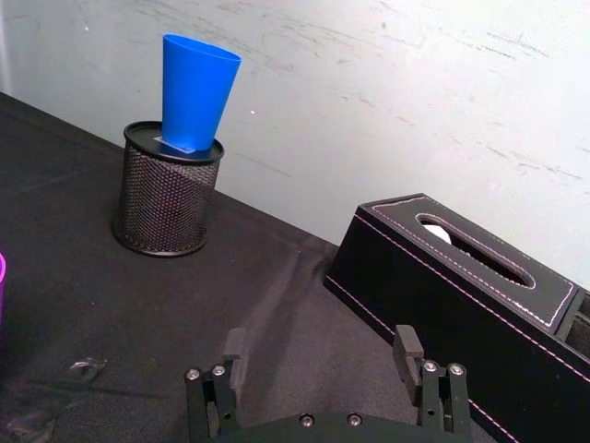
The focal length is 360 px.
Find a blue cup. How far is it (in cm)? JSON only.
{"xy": [199, 69], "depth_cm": 27.5}
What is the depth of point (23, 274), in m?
0.27
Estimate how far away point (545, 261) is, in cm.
61.4
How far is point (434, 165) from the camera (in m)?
0.62
